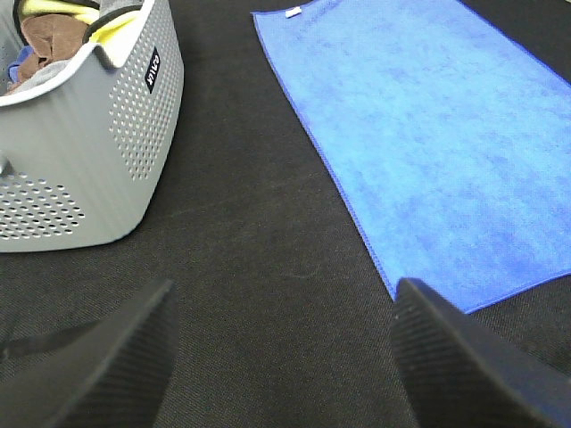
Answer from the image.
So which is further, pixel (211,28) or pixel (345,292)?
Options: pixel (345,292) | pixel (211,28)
pixel (211,28)
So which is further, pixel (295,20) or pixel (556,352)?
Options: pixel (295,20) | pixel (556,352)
pixel (295,20)
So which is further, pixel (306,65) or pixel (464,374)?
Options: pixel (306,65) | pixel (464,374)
pixel (306,65)
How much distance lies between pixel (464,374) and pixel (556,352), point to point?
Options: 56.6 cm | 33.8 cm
33.8 cm
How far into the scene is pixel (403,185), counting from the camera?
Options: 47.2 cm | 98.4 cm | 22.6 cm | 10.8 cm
47.2 cm
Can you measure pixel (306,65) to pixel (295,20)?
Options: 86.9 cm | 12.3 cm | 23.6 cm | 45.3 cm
12.3 cm
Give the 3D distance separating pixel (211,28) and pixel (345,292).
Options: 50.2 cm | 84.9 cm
50.2 cm
